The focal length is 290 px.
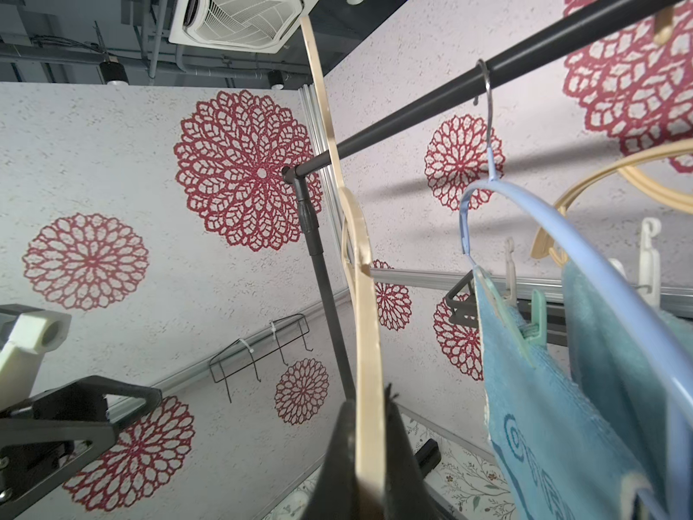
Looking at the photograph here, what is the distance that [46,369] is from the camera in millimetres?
561

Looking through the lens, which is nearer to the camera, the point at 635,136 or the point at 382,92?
the point at 635,136

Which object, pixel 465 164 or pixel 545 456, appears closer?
pixel 545 456

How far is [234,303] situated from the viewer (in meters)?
0.743

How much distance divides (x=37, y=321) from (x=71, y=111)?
0.492 meters

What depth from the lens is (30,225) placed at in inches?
21.47

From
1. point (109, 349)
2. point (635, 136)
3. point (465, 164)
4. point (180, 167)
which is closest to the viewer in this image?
point (635, 136)

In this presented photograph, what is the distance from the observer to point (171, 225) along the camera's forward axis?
2.172 ft

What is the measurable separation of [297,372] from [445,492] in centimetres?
45.4

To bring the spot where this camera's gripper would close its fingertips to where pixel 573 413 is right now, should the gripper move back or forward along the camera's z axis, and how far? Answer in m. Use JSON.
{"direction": "forward", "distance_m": 0.081}

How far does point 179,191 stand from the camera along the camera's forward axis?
66.9cm

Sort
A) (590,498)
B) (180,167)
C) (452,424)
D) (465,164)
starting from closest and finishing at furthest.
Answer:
(590,498), (465,164), (180,167), (452,424)

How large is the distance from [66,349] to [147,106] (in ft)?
1.518

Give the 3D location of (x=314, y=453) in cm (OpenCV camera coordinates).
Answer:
(-9.1, 53.2, 87.9)

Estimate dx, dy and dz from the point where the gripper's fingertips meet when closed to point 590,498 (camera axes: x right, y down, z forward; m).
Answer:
(0.145, 0.092, 0.077)

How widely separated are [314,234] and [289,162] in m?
0.374

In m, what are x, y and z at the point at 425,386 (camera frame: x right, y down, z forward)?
(0.232, 0.339, 0.827)

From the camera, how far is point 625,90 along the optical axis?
337 mm

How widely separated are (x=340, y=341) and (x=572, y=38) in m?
0.511

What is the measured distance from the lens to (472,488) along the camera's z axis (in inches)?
24.51

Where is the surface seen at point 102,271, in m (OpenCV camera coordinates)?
(-0.465, 0.020, 0.600)

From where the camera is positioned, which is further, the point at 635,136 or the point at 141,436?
the point at 141,436

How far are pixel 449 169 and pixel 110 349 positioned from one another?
747mm

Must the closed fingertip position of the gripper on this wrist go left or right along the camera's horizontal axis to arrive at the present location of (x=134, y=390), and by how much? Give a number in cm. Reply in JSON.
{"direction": "left", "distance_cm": 22.3}

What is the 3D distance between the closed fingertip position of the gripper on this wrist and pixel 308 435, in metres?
0.890

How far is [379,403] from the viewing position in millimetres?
81

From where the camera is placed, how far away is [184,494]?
690 millimetres
